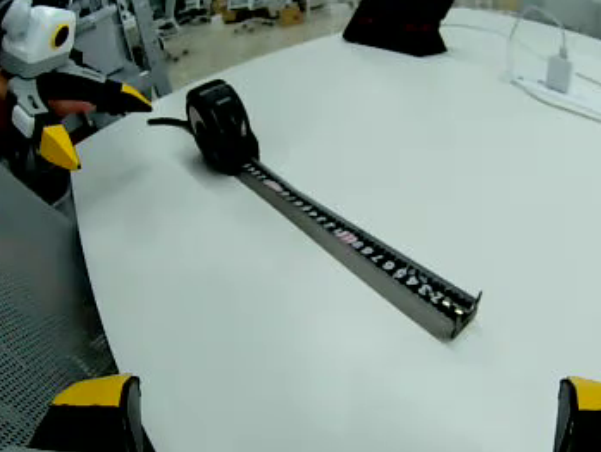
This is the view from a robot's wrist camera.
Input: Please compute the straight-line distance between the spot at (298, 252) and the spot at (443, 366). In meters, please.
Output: Straight line: 0.122 meters.
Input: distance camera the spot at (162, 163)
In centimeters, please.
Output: The depth is 38.3 centimeters.
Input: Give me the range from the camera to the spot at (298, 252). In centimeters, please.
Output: 24.8 centimeters or so.
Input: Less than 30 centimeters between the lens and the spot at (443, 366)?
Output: yes
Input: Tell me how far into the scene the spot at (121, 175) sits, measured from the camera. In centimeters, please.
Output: Estimated at 38.6 centimeters.
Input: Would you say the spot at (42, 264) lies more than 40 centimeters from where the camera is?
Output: no
